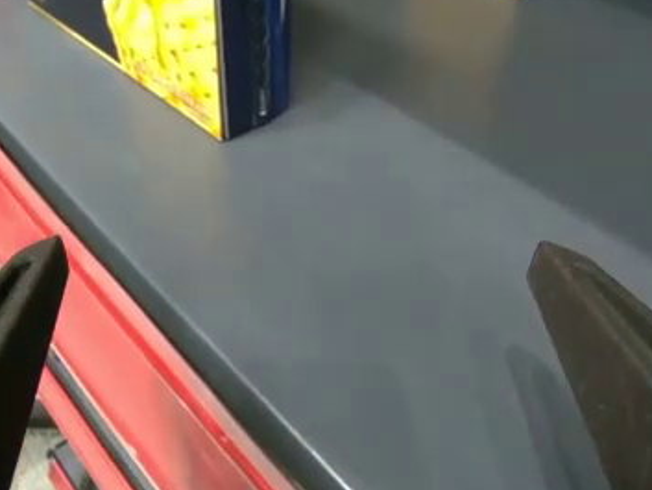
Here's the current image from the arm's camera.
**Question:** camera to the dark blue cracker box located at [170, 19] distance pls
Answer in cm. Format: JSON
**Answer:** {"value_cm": 23.9}

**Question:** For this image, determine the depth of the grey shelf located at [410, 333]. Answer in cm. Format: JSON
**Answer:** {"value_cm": 20.3}

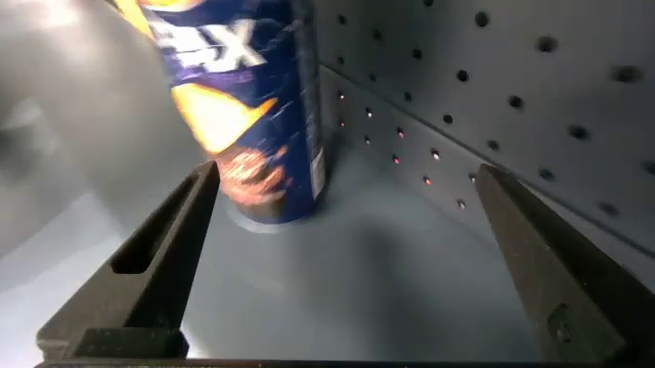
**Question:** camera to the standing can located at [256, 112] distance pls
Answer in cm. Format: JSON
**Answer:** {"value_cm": 14.1}

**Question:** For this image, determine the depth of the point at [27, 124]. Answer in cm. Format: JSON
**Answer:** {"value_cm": 31.0}

